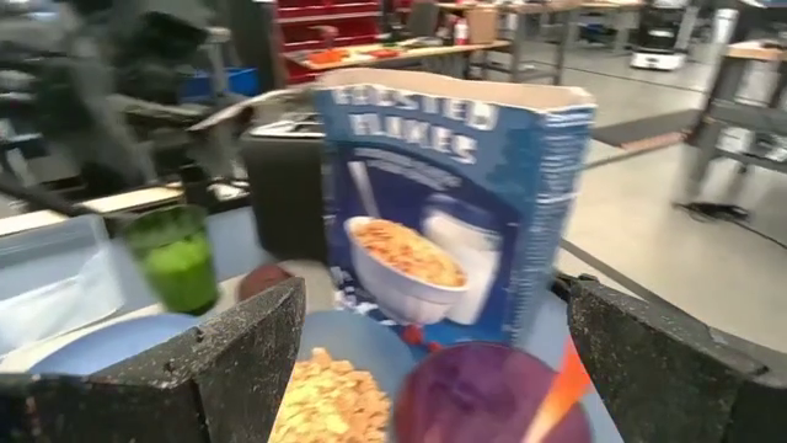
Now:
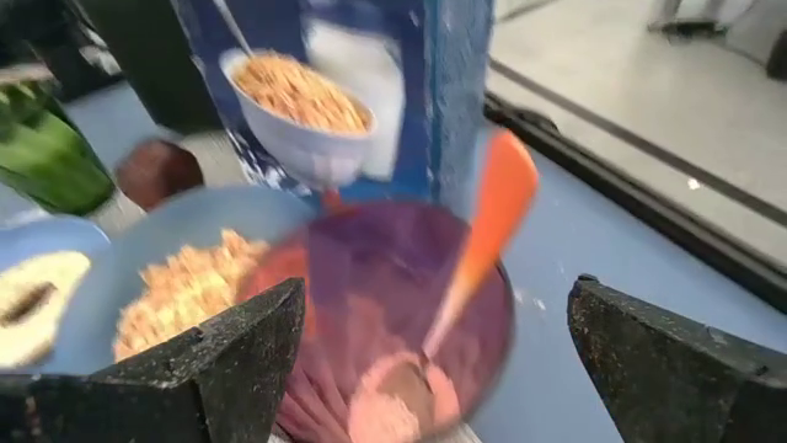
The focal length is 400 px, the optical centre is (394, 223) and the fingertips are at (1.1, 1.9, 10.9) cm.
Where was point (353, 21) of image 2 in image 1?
[465, 216]
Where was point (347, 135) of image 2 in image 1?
[442, 287]
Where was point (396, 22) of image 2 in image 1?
[499, 224]
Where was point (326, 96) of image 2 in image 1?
[432, 257]
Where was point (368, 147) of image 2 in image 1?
[458, 297]
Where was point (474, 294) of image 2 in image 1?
[556, 427]
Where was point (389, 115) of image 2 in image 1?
[480, 278]
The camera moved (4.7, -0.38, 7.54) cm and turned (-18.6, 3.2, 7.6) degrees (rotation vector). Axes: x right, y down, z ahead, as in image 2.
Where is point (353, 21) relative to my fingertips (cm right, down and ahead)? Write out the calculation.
Match in image 1: (465, 216)
Lens distortion: small
Corrected for the turn = (465, 216) rotated by (18.6, -3.2, -7.6) degrees = (435, 73)
Disparity in x = 435 − 353 = 82 px
Pixels from centre = 435 − 394 = 41 px
Depth = (focal length × move right − pixels from centre × move ahead) ÷ disparity = (400 × 4.7 − 41 × 7.54) ÷ 82 = (1880 − 309.14) ÷ 82 = 1570.86 ÷ 82 = 19.2 cm
Right of the camera = (x − centre x) × depth ÷ focal length = (353 − 394) × 19.2 ÷ 400 = -2.0 cm
Down from the camera = (y − centre y) × depth ÷ focal length = (21 − 223) × 19.2 ÷ 400 = -9.7 cm
Offset = (right, down, depth) − fingertips = (-2.0, -9.7, 19.2) − (1.1, 1.9, 10.9) = (-3.1, -11.6, 8.3) cm
Between the fingers? no
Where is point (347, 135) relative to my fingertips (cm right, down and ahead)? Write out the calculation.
Match in image 1: (442, 287)
Lens distortion: small
Corrected for the turn = (442, 287) rotated by (18.6, -3.2, -7.6) degrees = (419, 151)
Disparity in x = 419 − 347 = 72 px
Pixels from centre = 419 − 394 = 25 px
Depth = (focal length × move right − pixels from centre × move ahead) ÷ disparity = (400 × 4.7 − 25 × 7.54) ÷ 72 = (1880 − 188.5) ÷ 72 = 1691.5 ÷ 72 = 23.5 cm
Right of the camera = (x − centre x) × depth ÷ focal length = (347 − 394) × 23.5 ÷ 400 = -2.8 cm
Down from the camera = (y − centre y) × depth ÷ focal length = (135 − 223) × 23.5 ÷ 400 = -5.2 cm
Offset = (right, down, depth) − fingertips = (-2.8, -5.2, 23.5) − (1.1, 1.9, 10.9) = (-3.9, -7.1, 12.6) cm
Between the fingers? no
